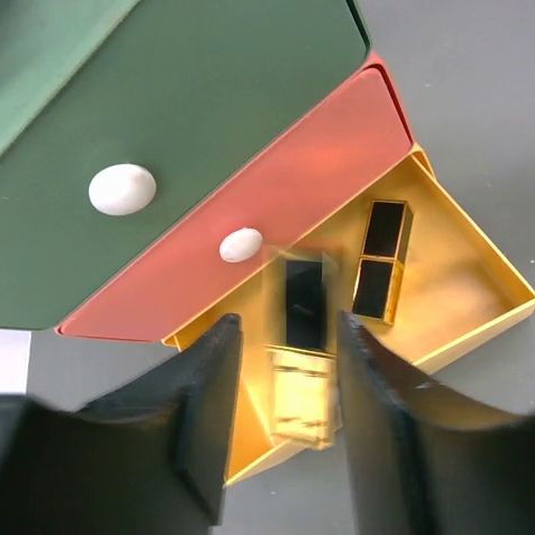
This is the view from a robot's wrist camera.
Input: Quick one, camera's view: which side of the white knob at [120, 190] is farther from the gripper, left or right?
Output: left
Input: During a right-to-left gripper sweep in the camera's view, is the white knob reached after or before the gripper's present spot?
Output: after
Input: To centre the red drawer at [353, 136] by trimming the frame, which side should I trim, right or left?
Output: left
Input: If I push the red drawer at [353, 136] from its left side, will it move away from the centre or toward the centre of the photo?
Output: away from the centre
